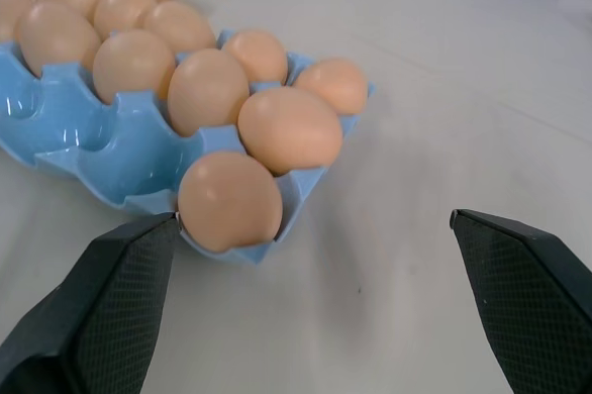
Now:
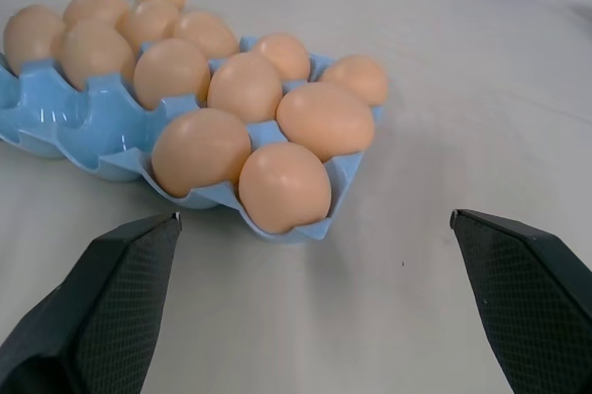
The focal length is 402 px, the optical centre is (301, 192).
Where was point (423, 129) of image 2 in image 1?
[407, 142]
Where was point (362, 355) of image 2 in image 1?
out of view
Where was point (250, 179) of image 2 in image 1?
[187, 190]
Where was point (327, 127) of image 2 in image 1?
[287, 137]
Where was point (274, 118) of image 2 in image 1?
[234, 123]
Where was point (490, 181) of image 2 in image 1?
[470, 204]
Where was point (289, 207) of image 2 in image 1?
[227, 225]
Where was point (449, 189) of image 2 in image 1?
[423, 210]
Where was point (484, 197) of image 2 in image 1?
hidden
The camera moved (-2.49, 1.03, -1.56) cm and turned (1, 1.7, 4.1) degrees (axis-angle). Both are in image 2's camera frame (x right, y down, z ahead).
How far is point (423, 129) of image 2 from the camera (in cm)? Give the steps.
In image 1: (407, 142)
Lens distortion: small
With the camera's turn undone = (407, 142) rotated by (-1, -1.7, -4.1) degrees = (391, 142)
Shift in x = 391 - 423 = -32 px
Pixels from centre = 391 - 301 = 90 px
Depth = (focal length * move right - pixels from centre * move ahead) / shift = (402 * (-2.49) - 90 * (-1.56)) / (-32) = (-1000.98 - (-140.4)) / (-32) = -860.58 / (-32) = 26.9 cm
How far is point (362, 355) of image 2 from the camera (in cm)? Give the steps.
In image 1: out of view, so can't triangulate
Depth by eye: about 15.2 cm
